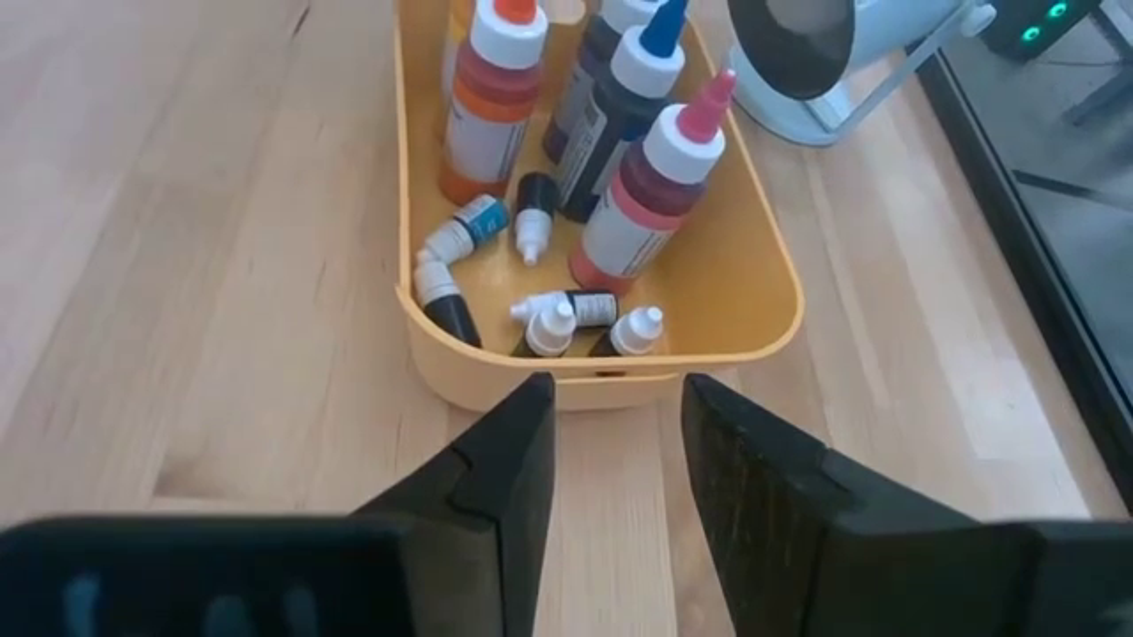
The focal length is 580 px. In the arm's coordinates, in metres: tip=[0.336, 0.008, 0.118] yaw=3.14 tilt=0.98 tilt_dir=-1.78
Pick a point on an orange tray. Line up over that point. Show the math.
Orange tray: at (553, 269)
Where the gripper would land: (491, 556)
Gap right in the picture ≈ 0.019 m
Gap up in the picture ≈ 0.133 m
Picture right, in the arm's axes = (cos(yaw), sin(yaw)) = (cos(3.14), sin(3.14)) = (-1.000, 0.002)
Picture up, in the arm's axes = (-sin(yaw), cos(yaw)) = (-0.002, -1.000)
Move = gap right × picture right + gap up × picture up = 0.019 × (-1.000, 0.002) + 0.133 × (-0.002, -1.000) = (-0.019, -0.133) m
Target = tip + move = (0.336, 0.008) + (-0.019, -0.133) = (0.317, -0.125) m
Distance to move = √((-0.019)² + (-0.133)²) = 0.134 m
Lined up before moving (within 0.02 m)? 0.134 ≥ 0.02, so no
